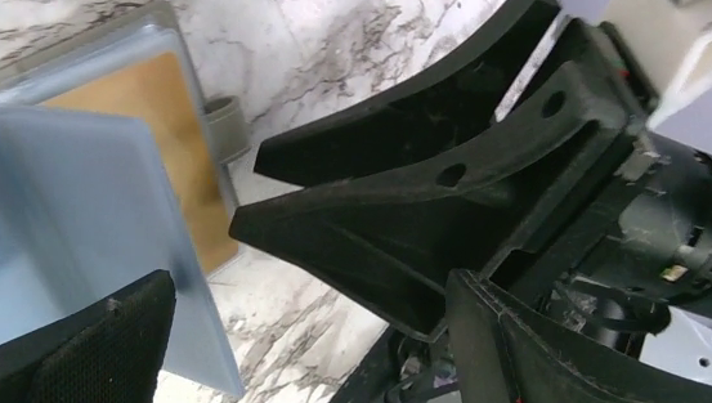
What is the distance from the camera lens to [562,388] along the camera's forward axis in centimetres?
7.7

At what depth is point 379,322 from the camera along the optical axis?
38.7cm

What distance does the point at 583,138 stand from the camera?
14.3cm

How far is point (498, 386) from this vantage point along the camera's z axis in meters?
0.105

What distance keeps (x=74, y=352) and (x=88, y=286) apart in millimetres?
89

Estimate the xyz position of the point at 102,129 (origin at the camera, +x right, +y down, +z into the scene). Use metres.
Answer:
(-0.057, -0.016, 0.123)

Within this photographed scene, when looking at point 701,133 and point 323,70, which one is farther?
point 701,133

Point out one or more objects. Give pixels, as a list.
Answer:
- clear pocket page [107,206]

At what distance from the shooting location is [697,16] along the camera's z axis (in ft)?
0.464

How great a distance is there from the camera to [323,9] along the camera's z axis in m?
0.265

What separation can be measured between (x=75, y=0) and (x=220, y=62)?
0.203ft

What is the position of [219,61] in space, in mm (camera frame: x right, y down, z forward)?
(-54, -55, 219)

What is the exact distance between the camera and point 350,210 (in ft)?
0.581

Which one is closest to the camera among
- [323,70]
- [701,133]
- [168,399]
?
[168,399]

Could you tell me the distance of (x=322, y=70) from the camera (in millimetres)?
275

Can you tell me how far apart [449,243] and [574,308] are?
0.834 ft

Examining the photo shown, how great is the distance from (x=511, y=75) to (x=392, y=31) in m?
0.142
